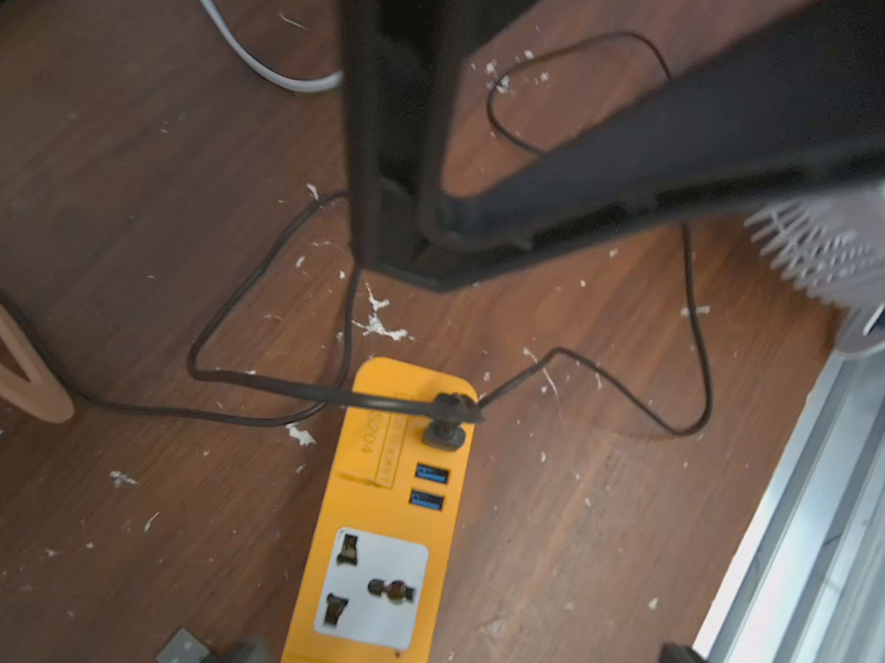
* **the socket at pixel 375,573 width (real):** 35 mm
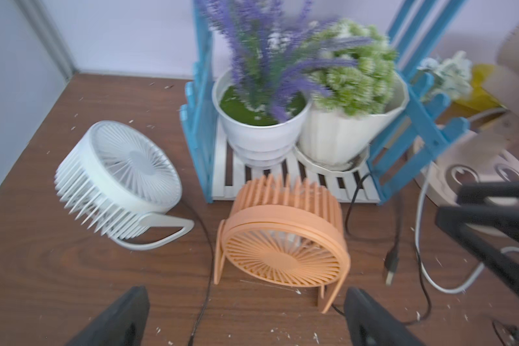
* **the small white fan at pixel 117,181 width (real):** 170 mm
